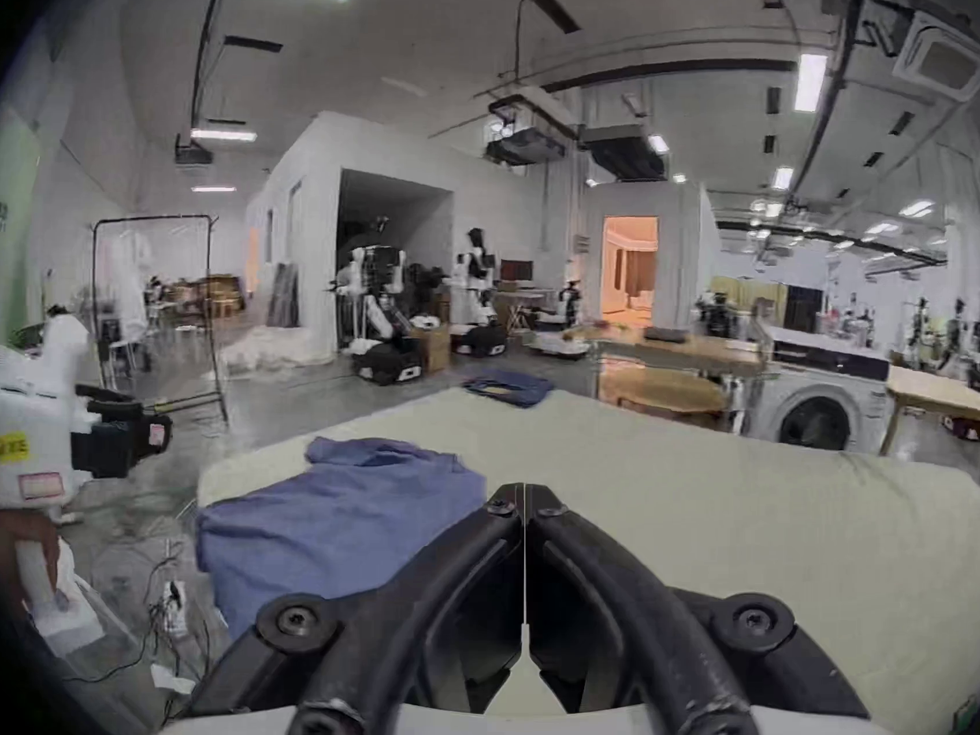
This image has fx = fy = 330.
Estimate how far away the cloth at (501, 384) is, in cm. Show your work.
Actual span ≈ 26.4 cm
Endpoints: (474, 377), (546, 396)
Span in the image = √((546 − 474)² + (396 − 377)²) = 74 px
Depth = focal length × actual span ÷ span in the image = 330 × 26.4 ÷ 74 = 117.7 cm
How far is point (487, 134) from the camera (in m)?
5.448
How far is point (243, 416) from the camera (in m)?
1.780
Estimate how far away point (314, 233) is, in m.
3.250
